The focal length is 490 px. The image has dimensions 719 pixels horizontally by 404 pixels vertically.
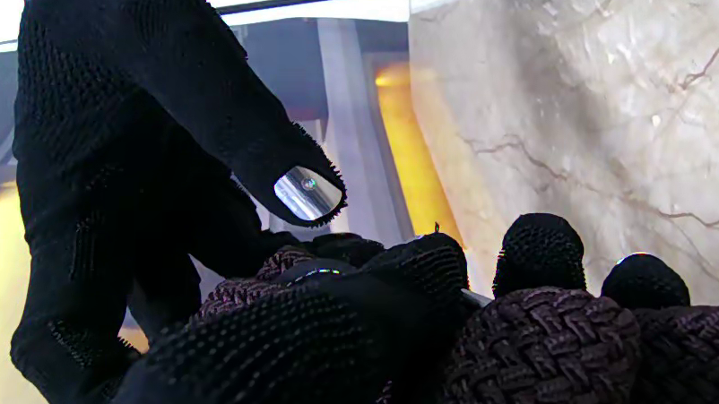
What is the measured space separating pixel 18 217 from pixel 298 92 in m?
0.454

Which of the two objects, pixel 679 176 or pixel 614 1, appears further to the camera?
pixel 614 1

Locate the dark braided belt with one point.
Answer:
(654, 372)

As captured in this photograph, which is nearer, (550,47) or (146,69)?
(146,69)

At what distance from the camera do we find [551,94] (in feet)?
1.079

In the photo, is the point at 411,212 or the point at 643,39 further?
the point at 411,212

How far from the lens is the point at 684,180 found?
20.5 cm

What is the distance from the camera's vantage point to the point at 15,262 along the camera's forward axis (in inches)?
24.29

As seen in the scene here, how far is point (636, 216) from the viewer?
9.66 inches

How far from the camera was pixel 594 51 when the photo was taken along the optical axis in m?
0.271

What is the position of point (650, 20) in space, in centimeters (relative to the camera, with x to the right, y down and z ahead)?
(13.2, -8.2, 22.1)

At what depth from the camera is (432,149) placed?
30.59 inches

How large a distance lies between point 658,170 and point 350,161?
1.883 ft

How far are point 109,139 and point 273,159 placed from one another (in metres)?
0.058

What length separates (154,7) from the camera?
5.35 inches

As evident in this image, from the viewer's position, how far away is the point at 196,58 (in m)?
0.129

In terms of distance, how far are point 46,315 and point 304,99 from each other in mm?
775

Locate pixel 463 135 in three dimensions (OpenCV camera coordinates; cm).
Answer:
(12.4, -7.6, 57.9)
